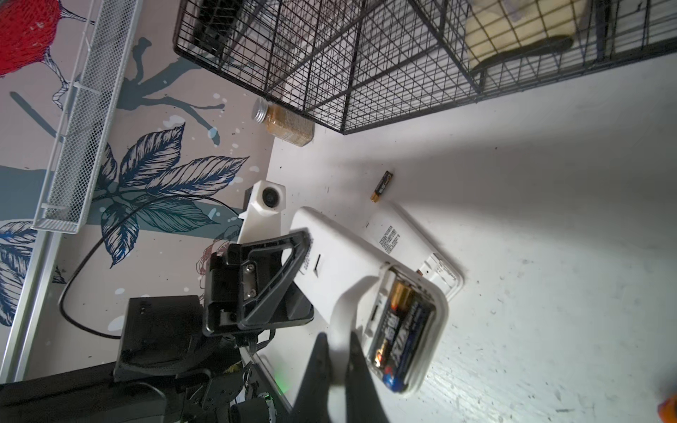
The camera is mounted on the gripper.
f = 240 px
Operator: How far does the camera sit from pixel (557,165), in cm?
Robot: 19.1 cm
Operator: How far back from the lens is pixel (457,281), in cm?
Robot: 22.6 cm
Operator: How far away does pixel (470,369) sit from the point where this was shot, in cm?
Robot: 21.2 cm
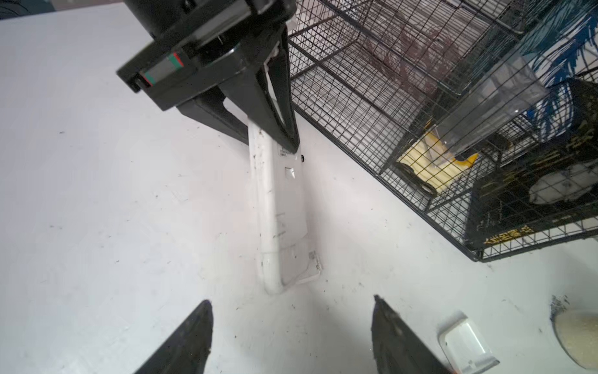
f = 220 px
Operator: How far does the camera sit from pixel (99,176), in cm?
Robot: 23.2 cm
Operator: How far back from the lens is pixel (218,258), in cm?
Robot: 22.8 cm
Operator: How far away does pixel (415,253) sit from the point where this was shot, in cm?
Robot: 29.9 cm
